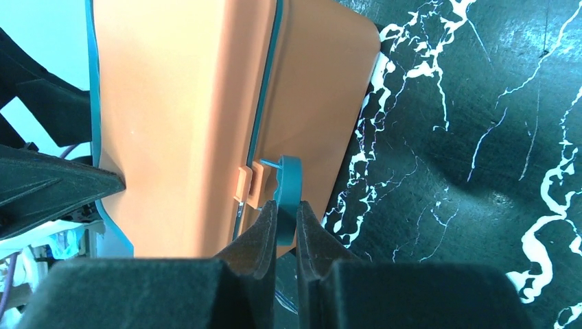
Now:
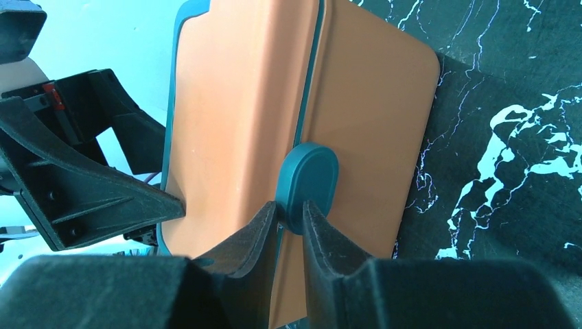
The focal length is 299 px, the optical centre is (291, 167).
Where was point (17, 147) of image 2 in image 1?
moved
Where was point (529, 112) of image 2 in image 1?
[401, 29]
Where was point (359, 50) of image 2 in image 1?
out of view
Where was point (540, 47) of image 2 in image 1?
out of view
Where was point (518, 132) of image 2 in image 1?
[396, 46]
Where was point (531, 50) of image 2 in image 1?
out of view
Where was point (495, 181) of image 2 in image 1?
[384, 90]
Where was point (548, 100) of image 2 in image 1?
[413, 16]
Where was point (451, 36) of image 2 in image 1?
out of view
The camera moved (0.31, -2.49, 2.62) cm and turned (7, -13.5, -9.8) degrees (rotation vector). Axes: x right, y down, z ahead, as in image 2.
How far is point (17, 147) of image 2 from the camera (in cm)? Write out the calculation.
Match in image 1: it moved, so can't triangulate
Estimated depth ≈ 17.2 cm
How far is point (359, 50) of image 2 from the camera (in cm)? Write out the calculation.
Match in image 1: out of view, so can't triangulate
Estimated depth ≈ 15.1 cm
